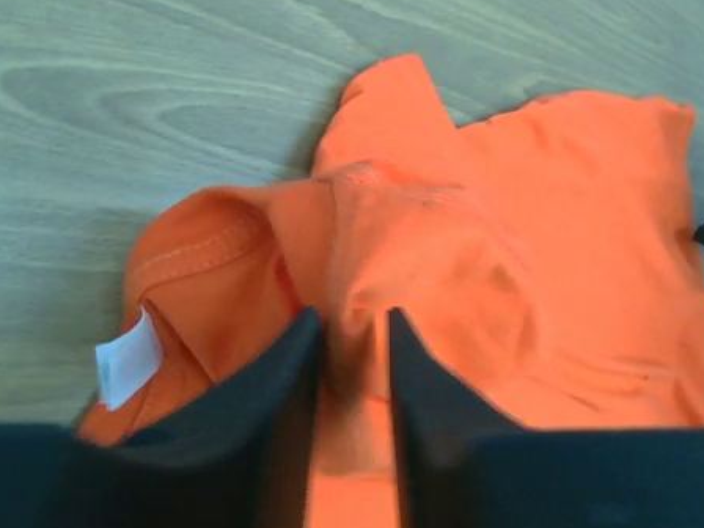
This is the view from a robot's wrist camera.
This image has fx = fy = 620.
Prompt: Express the white label's location in a fingertip-centered frame whose axes match the camera (x right, y down, z forward). Units: mm.
Response: (-81, 24, 67)

